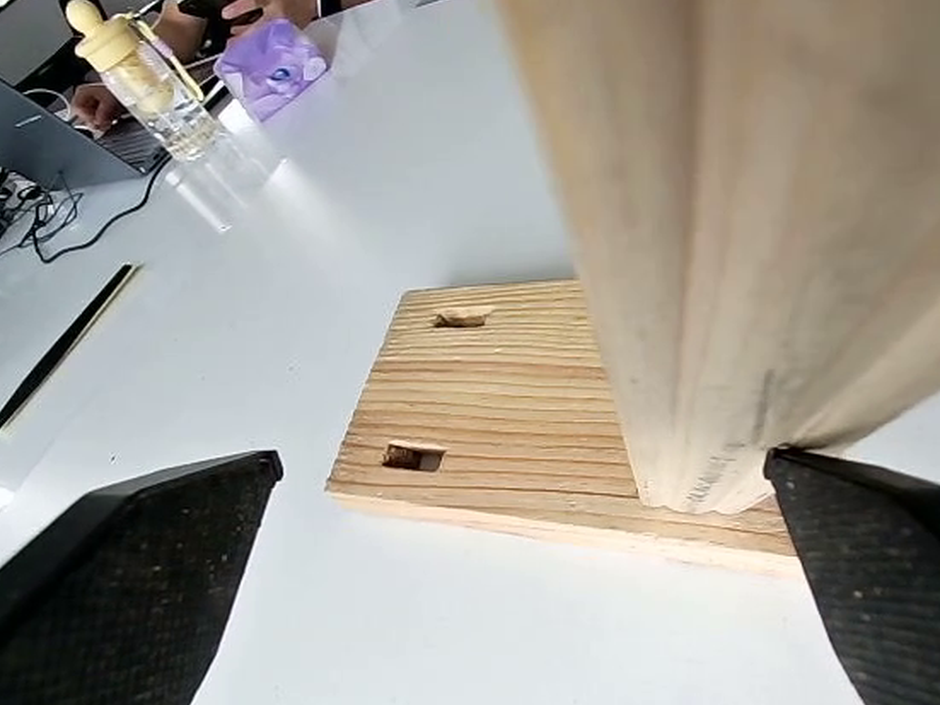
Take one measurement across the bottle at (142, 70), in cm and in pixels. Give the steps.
True span: about 7.3 cm
Endpoints: (117, 95), (161, 53)
Span in the image = sqrt((161 - 117)^2 + (95 - 53)^2) = 61 px
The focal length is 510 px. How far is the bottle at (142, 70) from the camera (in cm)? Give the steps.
Distance = focal length * true span / span in the image = 510 * 7.3 / 61 = 61.0 cm
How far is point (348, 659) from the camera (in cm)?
23.2
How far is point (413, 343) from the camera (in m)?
0.272
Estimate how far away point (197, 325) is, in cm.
43.3
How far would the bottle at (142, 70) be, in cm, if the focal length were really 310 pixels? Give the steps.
Distance = focal length * true span / span in the image = 310 * 7.3 / 61 = 37.1 cm
